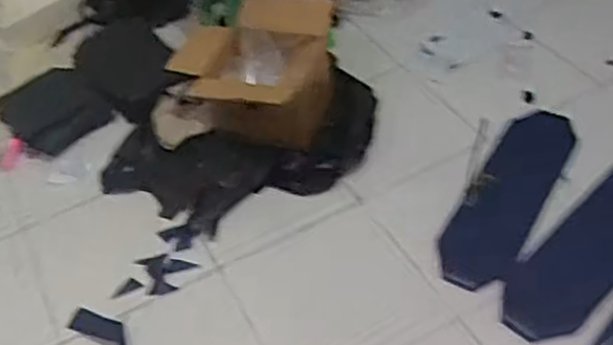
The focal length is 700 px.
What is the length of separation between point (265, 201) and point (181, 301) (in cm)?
33.8

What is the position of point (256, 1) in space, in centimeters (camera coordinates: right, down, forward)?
(-14.5, -49.4, 202.0)

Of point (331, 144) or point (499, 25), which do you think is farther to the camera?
point (499, 25)

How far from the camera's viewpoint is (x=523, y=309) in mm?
1575

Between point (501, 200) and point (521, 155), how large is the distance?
6.59 inches

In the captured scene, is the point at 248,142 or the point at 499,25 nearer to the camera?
the point at 248,142

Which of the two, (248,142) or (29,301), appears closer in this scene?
(29,301)

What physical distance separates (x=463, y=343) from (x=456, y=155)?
1.786 ft

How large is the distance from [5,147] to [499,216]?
4.661 ft

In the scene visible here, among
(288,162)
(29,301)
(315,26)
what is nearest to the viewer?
(29,301)

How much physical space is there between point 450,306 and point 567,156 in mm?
578

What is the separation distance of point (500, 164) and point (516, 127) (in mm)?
141

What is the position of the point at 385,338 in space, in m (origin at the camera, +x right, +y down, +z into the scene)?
(0.171, 0.362, 1.568)

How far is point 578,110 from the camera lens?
6.599 ft

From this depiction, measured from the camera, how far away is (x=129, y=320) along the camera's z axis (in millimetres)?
1618

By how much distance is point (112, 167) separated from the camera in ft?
6.377

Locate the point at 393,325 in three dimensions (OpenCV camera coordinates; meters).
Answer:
(0.192, 0.339, 1.587)

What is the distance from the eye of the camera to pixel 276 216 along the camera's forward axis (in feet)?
5.914

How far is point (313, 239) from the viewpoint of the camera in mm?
1760

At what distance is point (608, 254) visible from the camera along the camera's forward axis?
1655 mm

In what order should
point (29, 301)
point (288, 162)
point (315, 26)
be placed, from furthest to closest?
point (315, 26) → point (288, 162) → point (29, 301)

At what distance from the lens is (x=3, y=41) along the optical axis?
228.4 centimetres

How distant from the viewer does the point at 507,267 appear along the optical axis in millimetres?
1661
